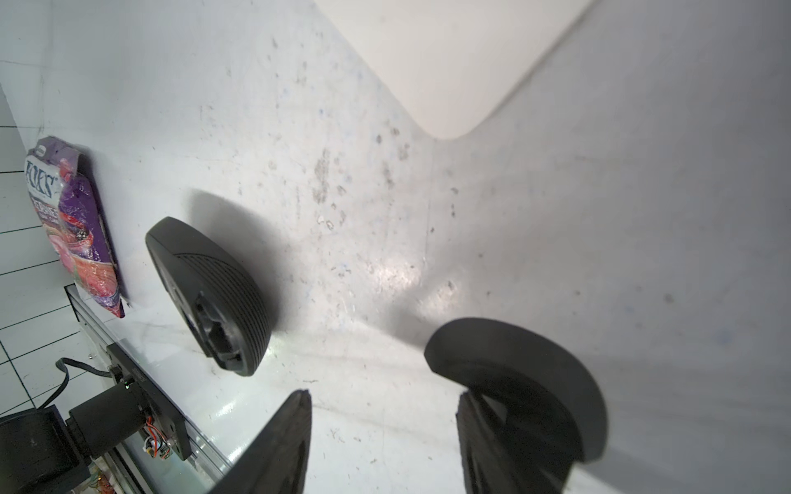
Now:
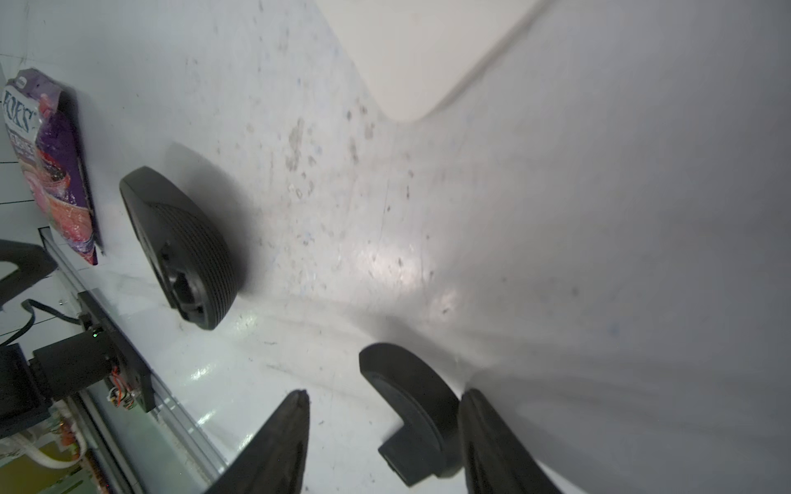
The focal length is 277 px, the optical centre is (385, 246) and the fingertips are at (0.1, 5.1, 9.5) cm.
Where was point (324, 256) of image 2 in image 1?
[362, 286]
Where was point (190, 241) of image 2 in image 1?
[221, 285]
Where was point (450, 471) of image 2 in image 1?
out of view
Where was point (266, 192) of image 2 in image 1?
[294, 227]
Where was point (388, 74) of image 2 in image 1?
[421, 89]
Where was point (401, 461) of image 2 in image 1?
out of view
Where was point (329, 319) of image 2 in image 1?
[373, 351]
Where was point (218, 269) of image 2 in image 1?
[252, 310]
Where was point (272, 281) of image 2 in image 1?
[307, 317]
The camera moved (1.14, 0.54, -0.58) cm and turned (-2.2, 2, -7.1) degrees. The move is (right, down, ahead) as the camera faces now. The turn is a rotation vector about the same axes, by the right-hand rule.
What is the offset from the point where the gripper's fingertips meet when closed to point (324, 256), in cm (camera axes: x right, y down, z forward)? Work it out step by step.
Same point in image 1: (362, 286)
Lens distortion: small
With the camera's turn undone = (362, 286) rotated by (2.2, -2, 7.1) degrees = (348, 272)
Parallax in x = 348 - 324 = 24 px
Pixels from centre = 348 - 385 = -37 px
Depth = (focal length × move right - pixels from centre × move ahead) / parallax = (277 × 1.14 - (-37) × (-0.58)) / 24 = (315.78 - 21.46) / 24 = 294.32 / 24 = 12.3 cm
Right of the camera = (x - centre x) × depth / focal length = (324 - 385) × 12.3 / 277 = -2.7 cm
Down from the camera = (y - centre y) × depth / focal length = (256 - 246) × 12.3 / 277 = 0.4 cm
Offset = (right, down, depth) - fingertips = (-2.7, 0.4, 12.3) - (0.1, 5.1, 9.5) = (-2.8, -4.7, 2.8) cm
Between the fingers? no
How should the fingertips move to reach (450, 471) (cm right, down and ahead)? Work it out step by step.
Same point in image 1: out of view, so can't triangulate
Depth by eye ≈ 9.6 cm
Right of the camera ≈ 2.3 cm
Down from the camera ≈ 7.3 cm
Offset = (right, down, depth) - fingertips = (2.3, 7.3, 9.6) - (0.1, 5.1, 9.5) = (2.2, 2.2, 0.1) cm
Between the fingers? no
